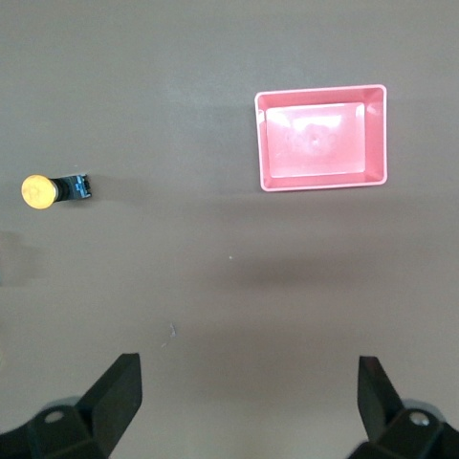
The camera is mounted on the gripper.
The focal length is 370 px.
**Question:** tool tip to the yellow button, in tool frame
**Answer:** Move the gripper 25.9 cm left, 7.6 cm up and 26.7 cm forward.

